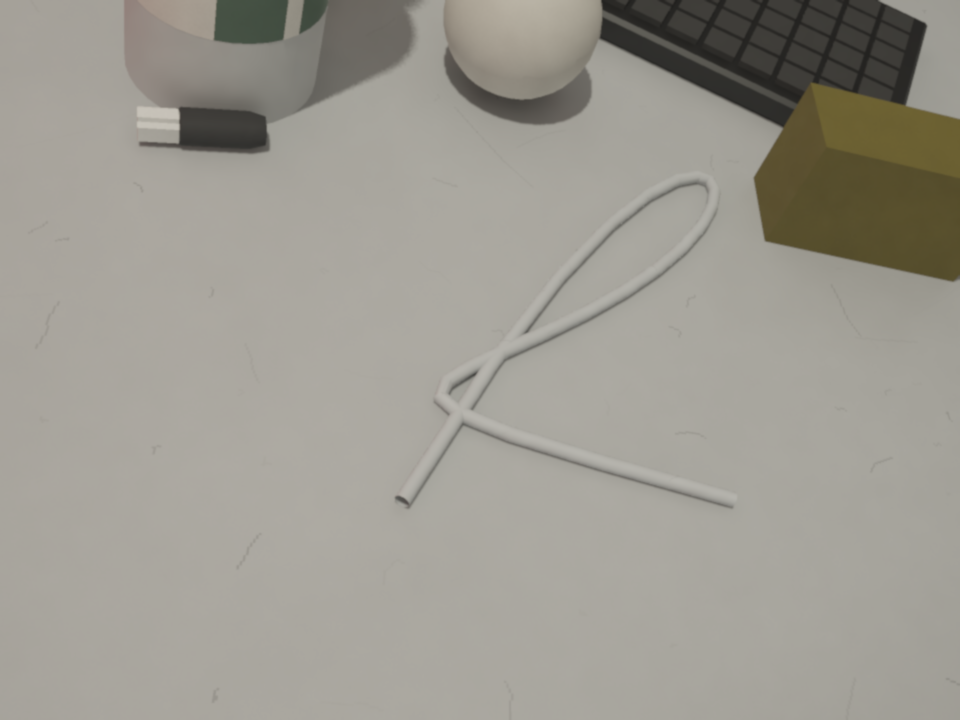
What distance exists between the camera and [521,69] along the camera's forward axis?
1.441 feet

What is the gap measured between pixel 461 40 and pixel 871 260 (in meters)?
0.20

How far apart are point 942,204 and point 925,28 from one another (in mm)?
187

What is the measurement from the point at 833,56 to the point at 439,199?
23.3cm

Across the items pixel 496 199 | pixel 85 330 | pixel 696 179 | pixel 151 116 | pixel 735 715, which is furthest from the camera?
pixel 696 179

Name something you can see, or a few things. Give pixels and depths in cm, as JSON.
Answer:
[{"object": "block", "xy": [865, 183], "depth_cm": 43.5}]

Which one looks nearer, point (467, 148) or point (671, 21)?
point (467, 148)

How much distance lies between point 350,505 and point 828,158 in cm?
23.3

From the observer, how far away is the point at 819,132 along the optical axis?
1.409 feet

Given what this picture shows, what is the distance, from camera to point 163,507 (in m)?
0.32

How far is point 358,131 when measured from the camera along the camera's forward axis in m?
0.44

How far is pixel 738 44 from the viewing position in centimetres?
51.9

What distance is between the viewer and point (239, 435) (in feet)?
1.12

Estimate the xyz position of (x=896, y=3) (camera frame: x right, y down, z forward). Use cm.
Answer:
(23.6, -20.2, 61.8)

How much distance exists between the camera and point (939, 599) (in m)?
0.37

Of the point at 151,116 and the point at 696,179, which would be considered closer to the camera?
the point at 151,116

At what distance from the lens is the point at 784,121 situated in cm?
51.2

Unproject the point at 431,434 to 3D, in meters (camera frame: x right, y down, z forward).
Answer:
(-0.016, 0.025, 0.360)
